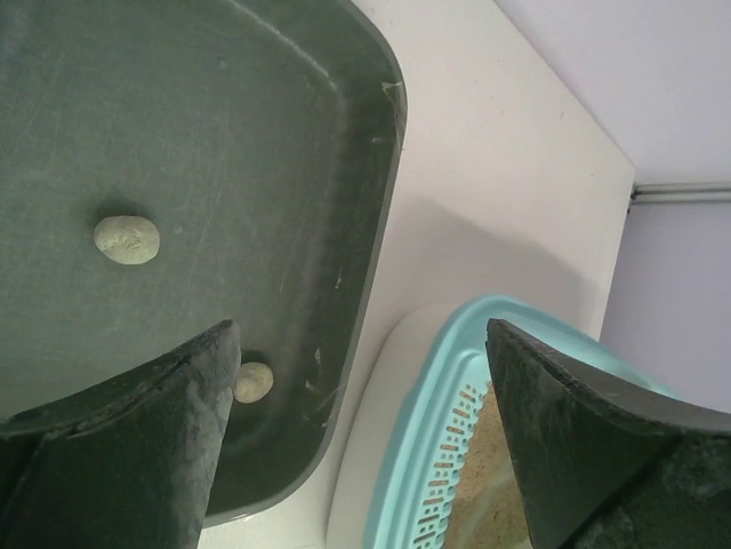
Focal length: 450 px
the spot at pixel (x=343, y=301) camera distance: 13.6 inches
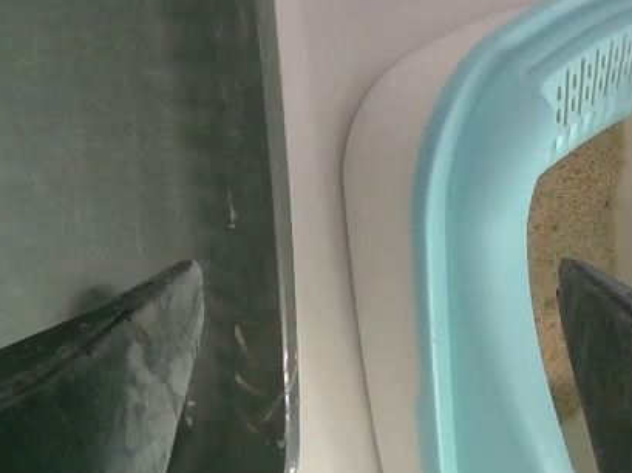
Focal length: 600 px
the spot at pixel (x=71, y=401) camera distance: 3.7 inches
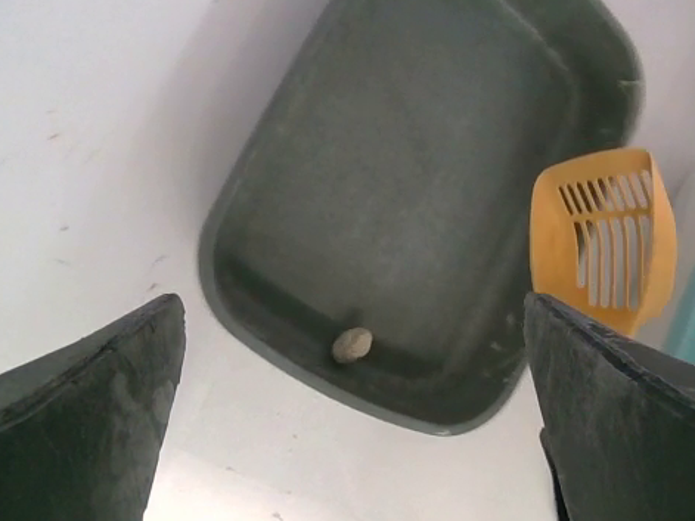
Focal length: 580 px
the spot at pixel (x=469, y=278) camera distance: 18.6 inches
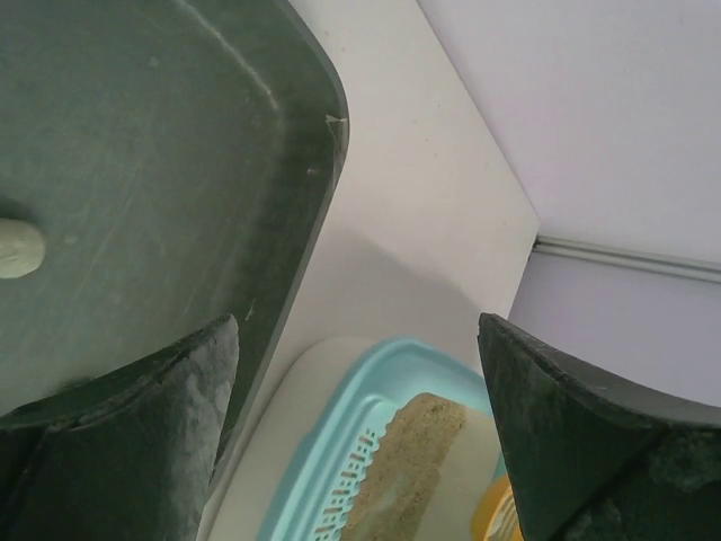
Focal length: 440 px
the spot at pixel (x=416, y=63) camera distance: 18.5 inches
